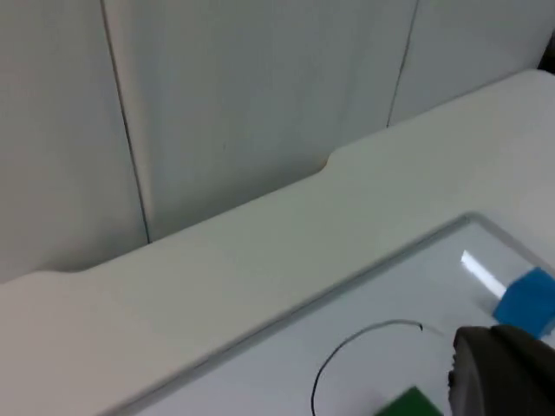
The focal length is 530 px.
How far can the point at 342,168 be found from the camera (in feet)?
2.463

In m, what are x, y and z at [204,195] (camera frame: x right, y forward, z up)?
(-0.099, 0.683, 0.028)

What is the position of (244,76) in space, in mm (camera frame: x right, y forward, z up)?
(-40, 595, 157)

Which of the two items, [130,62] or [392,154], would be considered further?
[392,154]

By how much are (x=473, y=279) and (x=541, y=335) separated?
0.302 ft

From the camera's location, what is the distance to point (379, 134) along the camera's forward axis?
81.6cm

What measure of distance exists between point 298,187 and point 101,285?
0.923 feet

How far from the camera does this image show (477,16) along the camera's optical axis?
79.2 cm

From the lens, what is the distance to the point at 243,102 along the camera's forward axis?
61.9 cm

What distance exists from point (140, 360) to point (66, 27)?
0.307m

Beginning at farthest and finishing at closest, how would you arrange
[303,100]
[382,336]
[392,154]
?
[392,154] > [303,100] > [382,336]

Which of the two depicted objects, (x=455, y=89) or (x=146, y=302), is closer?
(x=146, y=302)

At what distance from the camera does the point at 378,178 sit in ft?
2.419

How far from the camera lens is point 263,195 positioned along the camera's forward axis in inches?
29.64

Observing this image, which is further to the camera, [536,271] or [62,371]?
[536,271]

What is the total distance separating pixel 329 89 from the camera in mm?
696

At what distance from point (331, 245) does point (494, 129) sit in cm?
38.0

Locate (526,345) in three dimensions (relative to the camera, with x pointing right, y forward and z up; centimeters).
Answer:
(4.9, 10.6, -2.5)

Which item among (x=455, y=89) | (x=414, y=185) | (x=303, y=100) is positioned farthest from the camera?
(x=455, y=89)

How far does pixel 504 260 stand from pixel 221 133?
36.4cm

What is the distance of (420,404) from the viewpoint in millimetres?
433

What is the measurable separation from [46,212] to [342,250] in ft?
1.077

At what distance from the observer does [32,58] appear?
447 mm
